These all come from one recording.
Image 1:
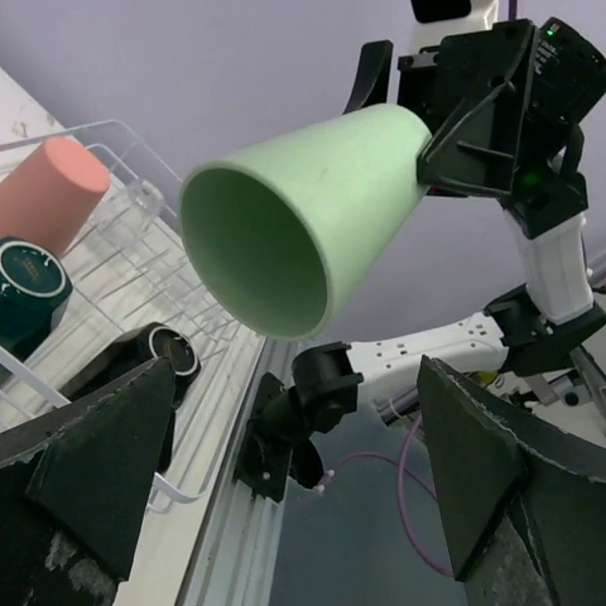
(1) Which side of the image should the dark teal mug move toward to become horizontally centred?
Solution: right
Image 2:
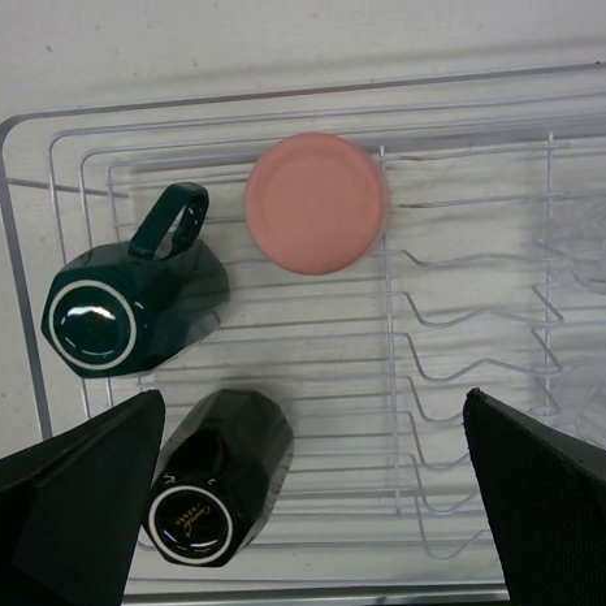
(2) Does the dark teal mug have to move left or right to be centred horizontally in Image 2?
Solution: right
